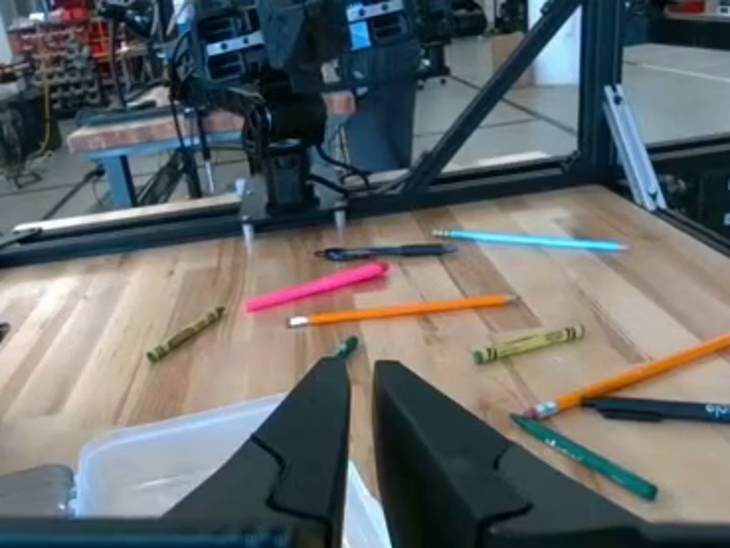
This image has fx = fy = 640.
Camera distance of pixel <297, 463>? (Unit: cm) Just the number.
6.8
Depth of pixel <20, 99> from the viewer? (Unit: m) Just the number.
4.813
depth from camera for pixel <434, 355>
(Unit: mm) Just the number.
464
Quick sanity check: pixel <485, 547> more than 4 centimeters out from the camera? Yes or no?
Yes.
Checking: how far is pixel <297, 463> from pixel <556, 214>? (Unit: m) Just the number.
0.673
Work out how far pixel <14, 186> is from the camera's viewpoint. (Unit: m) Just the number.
4.312
